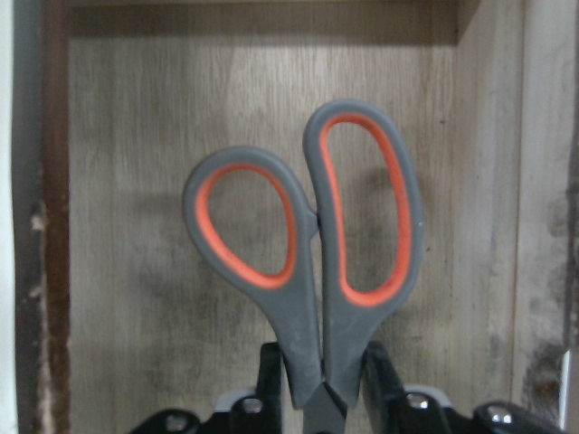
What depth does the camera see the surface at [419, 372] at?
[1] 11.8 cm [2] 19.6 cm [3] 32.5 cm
2
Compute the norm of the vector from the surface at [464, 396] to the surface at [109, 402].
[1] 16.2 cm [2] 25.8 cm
1
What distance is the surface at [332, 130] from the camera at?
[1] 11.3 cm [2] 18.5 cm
2
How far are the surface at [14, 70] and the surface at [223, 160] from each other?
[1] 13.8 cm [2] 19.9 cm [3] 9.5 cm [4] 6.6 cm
4
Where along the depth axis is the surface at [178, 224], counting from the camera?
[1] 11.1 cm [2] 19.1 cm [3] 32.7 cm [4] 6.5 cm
2
